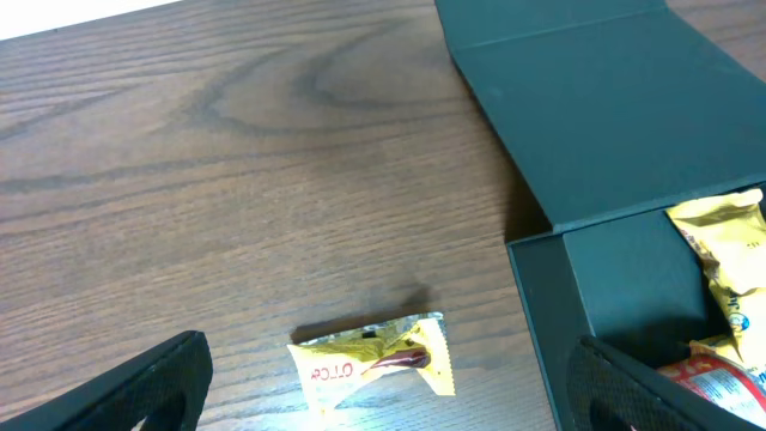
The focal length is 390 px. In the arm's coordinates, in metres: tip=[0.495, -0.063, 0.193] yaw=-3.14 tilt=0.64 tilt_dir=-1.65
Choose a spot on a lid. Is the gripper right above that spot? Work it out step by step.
Lid: at (624, 107)
Spot straight below the gripper: (367, 307)
Gap right in the picture ~ 0.177 m
Gap up in the picture ~ 0.142 m
Picture right, in the arm's axes = (cos(yaw), sin(yaw)) = (cos(-3.14), sin(-3.14)) = (-1.000, -0.002)
Picture up, in the arm's axes = (-sin(yaw), cos(yaw)) = (0.002, -1.000)
Move = gap right * picture right + gap up * picture up = 0.177 * (-1.000, -0.002) + 0.142 * (0.002, -1.000) = (-0.177, -0.142) m
Goal = tip + move = (0.495, -0.063) + (-0.177, -0.142) = (0.318, -0.205) m
Length of the move = sqrt((-0.177)**2 + (-0.142)**2) = 0.227 m
Lined up (within 0.02 m)? 0.227 >= 0.02, so no
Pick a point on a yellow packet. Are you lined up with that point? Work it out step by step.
Yellow packet: at (344, 359)
Spot straight below the gripper: (367, 307)
Gap right in the picture ~ -0.015 m
Gap up in the picture ~ -0.031 m
Picture right, in the arm's axes = (cos(yaw), sin(yaw)) = (cos(-3.14), sin(-3.14)) = (-1.000, -0.002)
Picture up, in the arm's axes = (-sin(yaw), cos(yaw)) = (0.002, -1.000)
Move = gap right * picture right + gap up * picture up = -0.015 * (-1.000, -0.002) + (-0.031) * (0.002, -1.000) = (0.015, 0.031) m
Goal = tip + move = (0.495, -0.063) + (0.015, 0.031) = (0.510, -0.032) m
Length of the move = sqrt(0.015**2 + 0.031**2) = 0.034 m
Lined up (within 0.02 m)? 0.034 >= 0.02, so no
